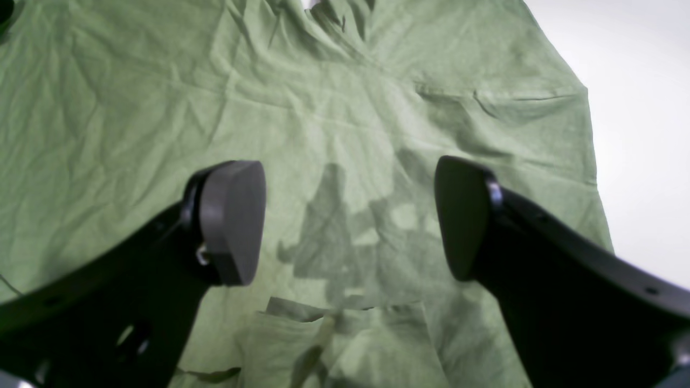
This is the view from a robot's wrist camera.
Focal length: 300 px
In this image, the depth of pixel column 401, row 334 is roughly 22 centimeters.
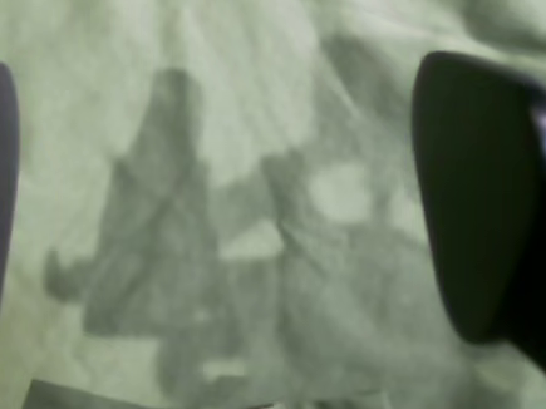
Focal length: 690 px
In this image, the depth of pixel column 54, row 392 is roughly 22 centimeters.
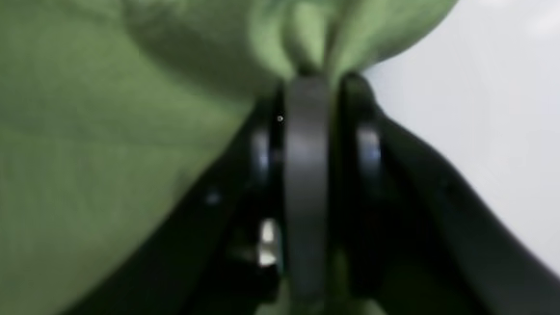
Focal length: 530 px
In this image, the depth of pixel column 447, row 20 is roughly 18 centimeters.
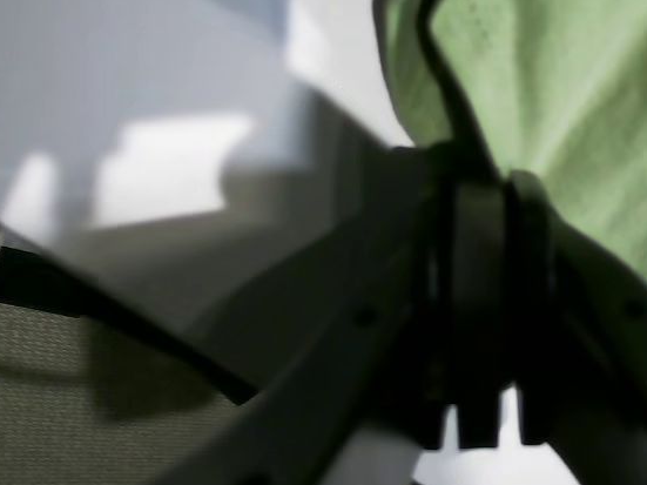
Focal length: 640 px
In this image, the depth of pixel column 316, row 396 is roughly 7 centimeters.
